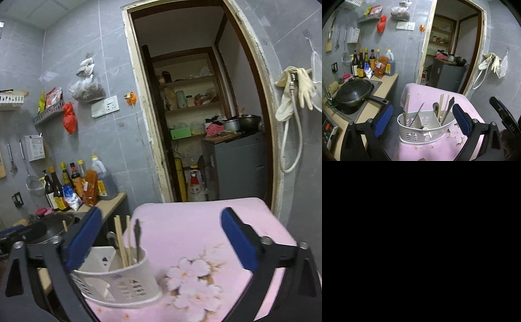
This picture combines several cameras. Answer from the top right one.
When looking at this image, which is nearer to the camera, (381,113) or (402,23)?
(381,113)

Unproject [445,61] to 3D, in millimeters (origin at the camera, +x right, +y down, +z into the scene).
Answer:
(408, -384, 1251)

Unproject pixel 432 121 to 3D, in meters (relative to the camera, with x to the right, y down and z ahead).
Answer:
(0.041, 0.142, 0.261)

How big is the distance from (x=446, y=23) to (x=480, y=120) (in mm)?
2300

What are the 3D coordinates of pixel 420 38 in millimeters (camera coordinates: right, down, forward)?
(-16, -434, 641)

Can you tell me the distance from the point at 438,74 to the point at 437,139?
1.131 metres

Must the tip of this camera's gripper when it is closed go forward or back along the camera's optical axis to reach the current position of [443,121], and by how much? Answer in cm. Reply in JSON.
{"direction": "forward", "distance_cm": 13.3}

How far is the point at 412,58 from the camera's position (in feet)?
2.387

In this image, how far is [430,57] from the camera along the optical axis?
6.530 feet

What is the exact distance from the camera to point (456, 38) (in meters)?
1.573

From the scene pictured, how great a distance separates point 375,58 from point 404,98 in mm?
503

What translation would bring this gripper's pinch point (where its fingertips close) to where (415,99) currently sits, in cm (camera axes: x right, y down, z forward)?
(-3.6, 6.3, 32.2)

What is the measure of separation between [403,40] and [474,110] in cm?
85.5

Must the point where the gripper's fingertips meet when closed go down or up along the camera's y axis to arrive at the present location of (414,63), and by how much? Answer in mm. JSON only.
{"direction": "up", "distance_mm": 244}

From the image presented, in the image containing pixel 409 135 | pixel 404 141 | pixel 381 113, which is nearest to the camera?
pixel 381 113

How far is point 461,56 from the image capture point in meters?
1.409

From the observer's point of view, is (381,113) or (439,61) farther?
(439,61)

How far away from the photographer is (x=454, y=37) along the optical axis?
1.622 metres

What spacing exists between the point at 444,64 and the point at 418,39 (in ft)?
2.087

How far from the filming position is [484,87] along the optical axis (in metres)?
0.759

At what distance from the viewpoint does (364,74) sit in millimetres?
555

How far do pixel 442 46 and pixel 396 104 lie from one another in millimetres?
1843

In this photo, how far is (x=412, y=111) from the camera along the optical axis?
0.373m

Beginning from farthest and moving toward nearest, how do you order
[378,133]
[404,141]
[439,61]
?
1. [439,61]
2. [404,141]
3. [378,133]

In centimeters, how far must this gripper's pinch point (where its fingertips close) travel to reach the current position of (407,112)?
10.7

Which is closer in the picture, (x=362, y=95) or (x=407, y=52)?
(x=362, y=95)

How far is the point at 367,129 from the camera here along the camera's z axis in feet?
0.169
